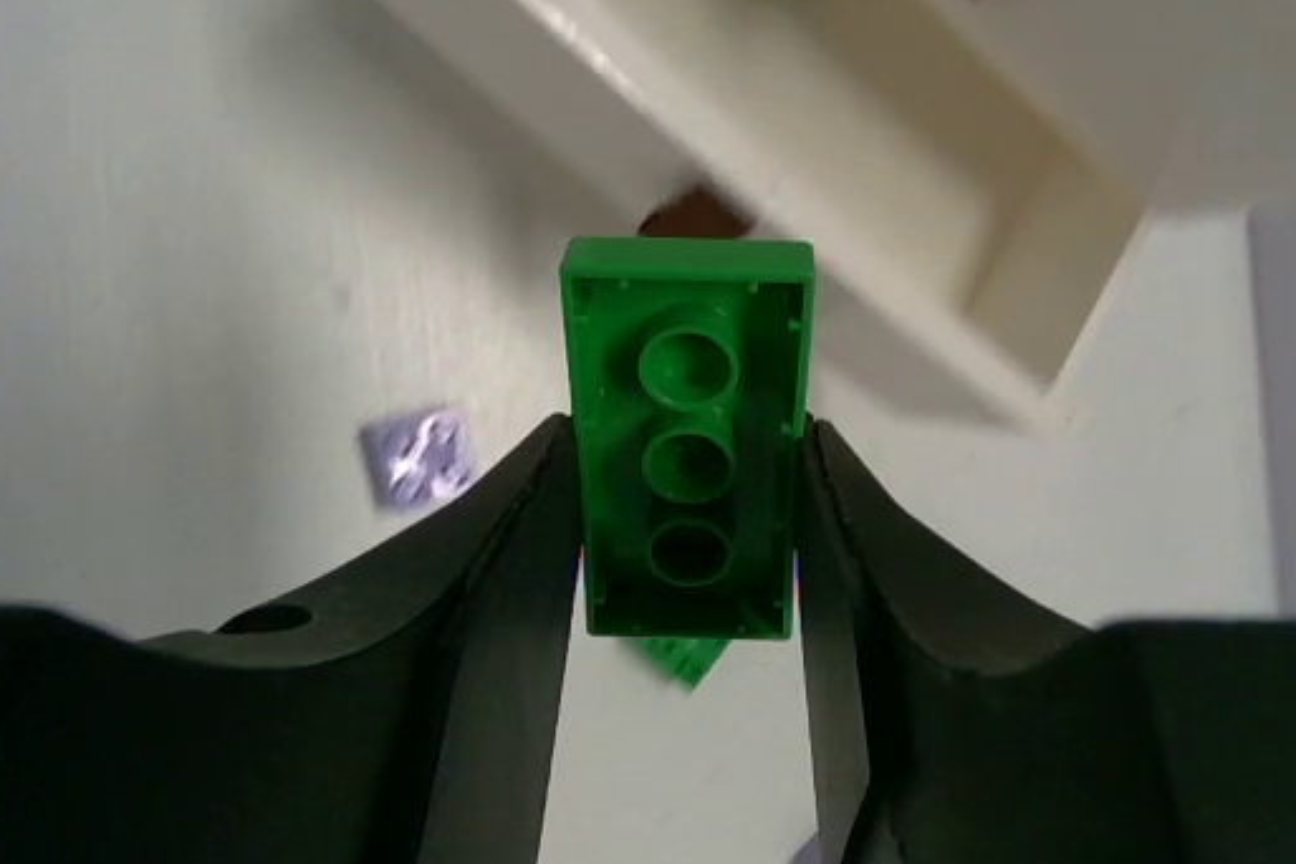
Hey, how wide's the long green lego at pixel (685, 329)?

Approx. 3.1 cm.

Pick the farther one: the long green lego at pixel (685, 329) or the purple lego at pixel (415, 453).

The purple lego.

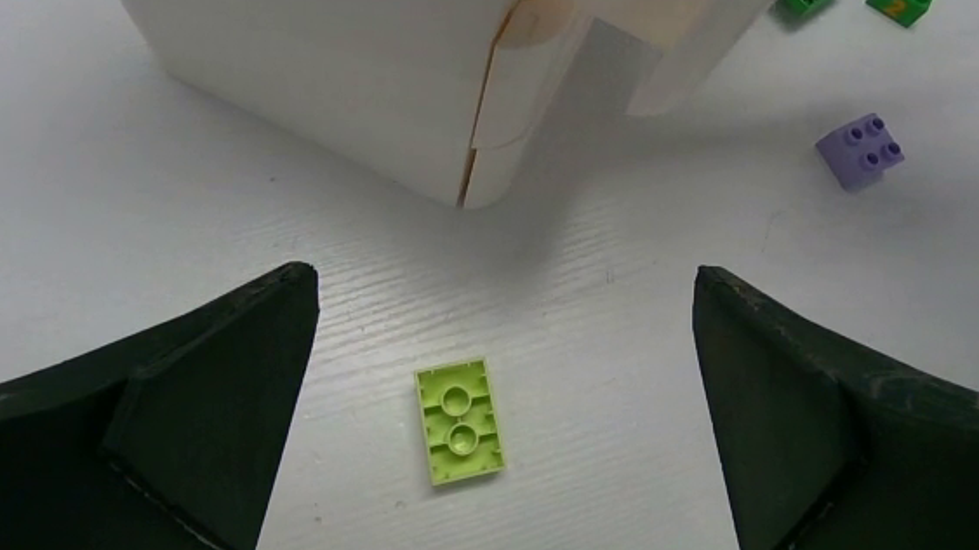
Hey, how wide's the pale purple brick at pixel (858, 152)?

Approx. 3.6 cm.

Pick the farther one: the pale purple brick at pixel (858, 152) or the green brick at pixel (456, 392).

The pale purple brick.

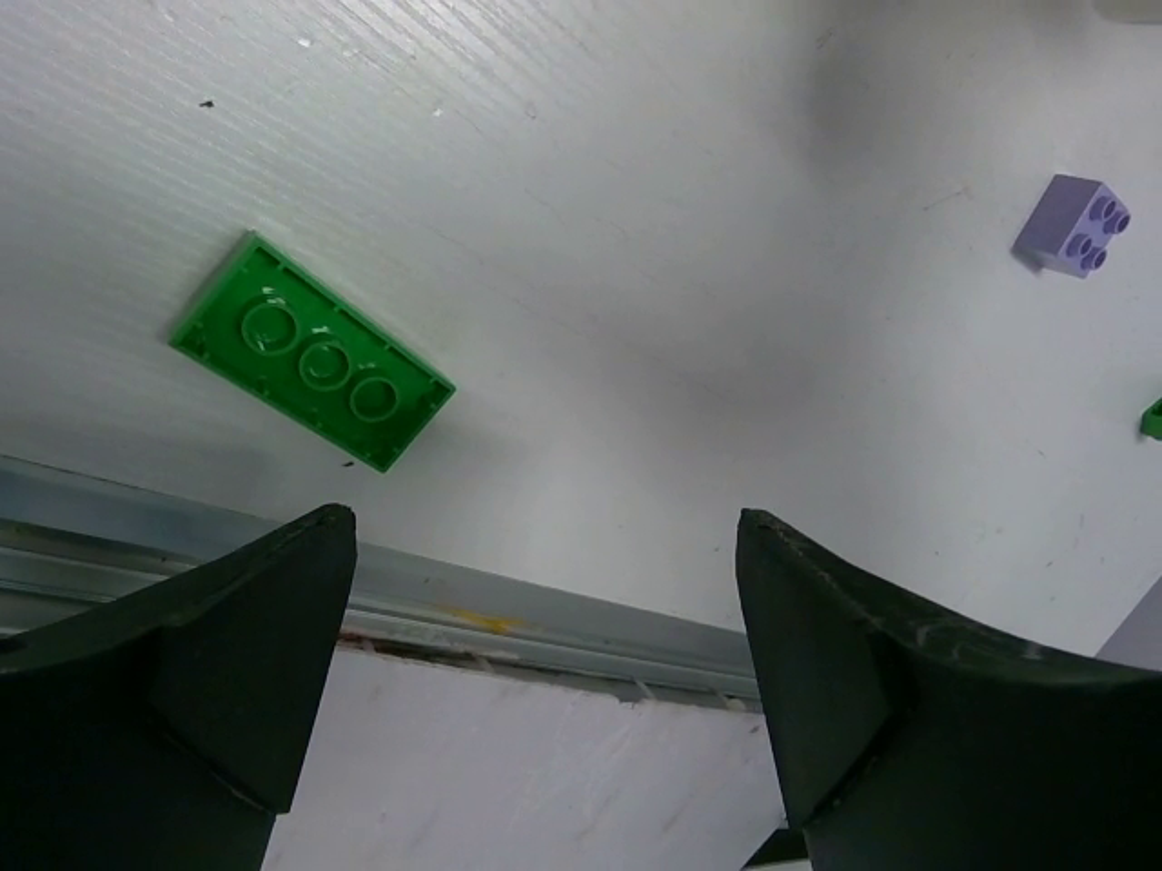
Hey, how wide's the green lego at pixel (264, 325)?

Approx. 3.1 cm.

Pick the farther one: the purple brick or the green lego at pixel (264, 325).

The purple brick.

